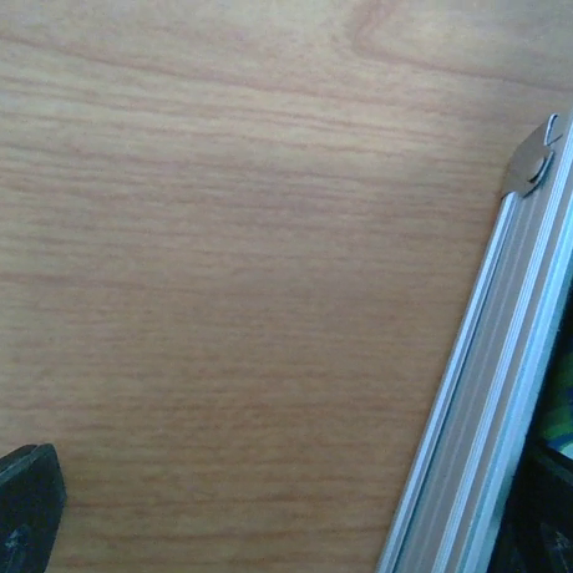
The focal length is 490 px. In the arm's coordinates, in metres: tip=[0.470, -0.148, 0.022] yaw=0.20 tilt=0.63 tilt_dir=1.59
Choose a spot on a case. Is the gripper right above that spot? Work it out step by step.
Case: pixel (440, 542)
Where the gripper would land: (279, 469)
Error right in the picture ≈ 0.026 m
Error up in the picture ≈ -0.009 m
Picture right, in the arm's axes = (cos(yaw), sin(yaw)) = (cos(0.20), sin(0.20)) = (0.980, 0.199)
Picture up, in the arm's axes = (-sin(yaw), cos(yaw)) = (-0.199, 0.980)
Move = error right · picture right + error up · picture up = 0.026 · (0.980, 0.199) + (-0.009) · (-0.199, 0.980) = (0.027, -0.004) m
Target = tip + move = (0.470, -0.148) + (0.027, -0.004) = (0.497, -0.152) m
Length of the move = √(0.027² + (-0.004)²) = 0.027 m
Lined up (within 0.02 m)? 0.027 ≥ 0.02, so no
